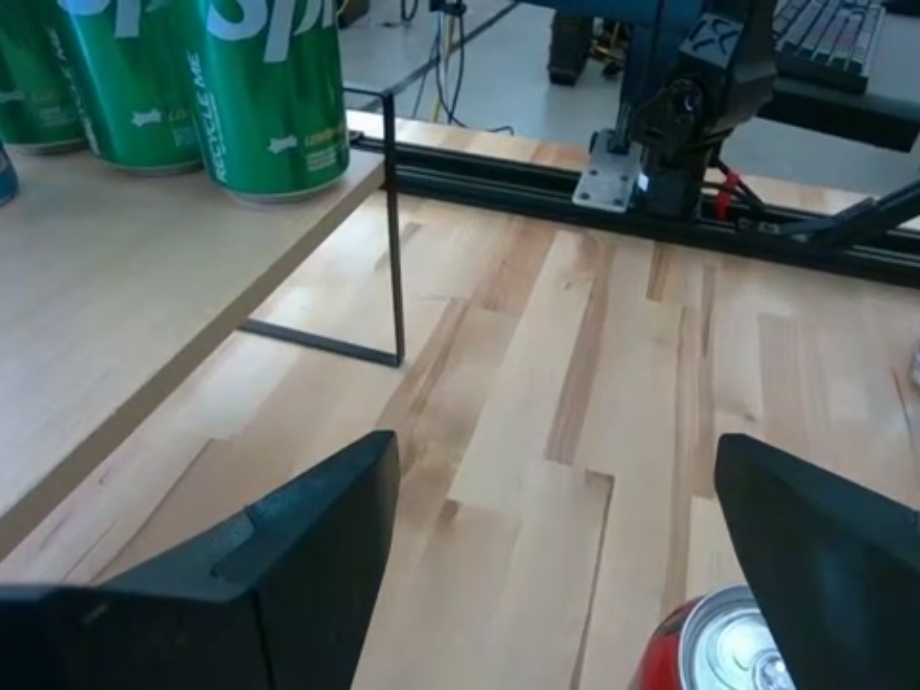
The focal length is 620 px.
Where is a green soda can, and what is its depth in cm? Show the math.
Position in the image: (259, 45)
Endpoints: (198, 104), (341, 90)
Apparent size = sqrt((341 - 198)^2 + (104 - 90)^2) = 144 px
Actual size: about 5.8 cm
Distance = focal length * actual size / apparent size = 620 * 5.8 / 144 = 25.0 cm
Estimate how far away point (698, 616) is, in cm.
17.0
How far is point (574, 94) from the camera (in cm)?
324.3
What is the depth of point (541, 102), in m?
3.120
